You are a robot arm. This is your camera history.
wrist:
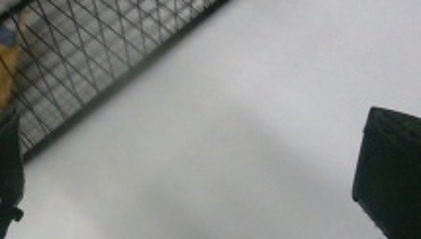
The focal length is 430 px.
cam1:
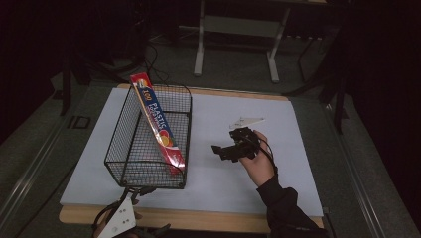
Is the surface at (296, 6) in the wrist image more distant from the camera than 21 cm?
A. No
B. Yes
B
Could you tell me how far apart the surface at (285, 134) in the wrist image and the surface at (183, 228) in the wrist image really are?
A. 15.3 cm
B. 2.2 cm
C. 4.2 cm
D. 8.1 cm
D
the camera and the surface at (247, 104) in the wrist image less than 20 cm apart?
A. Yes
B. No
B
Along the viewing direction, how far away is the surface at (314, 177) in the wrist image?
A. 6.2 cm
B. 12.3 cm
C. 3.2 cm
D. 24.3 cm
D
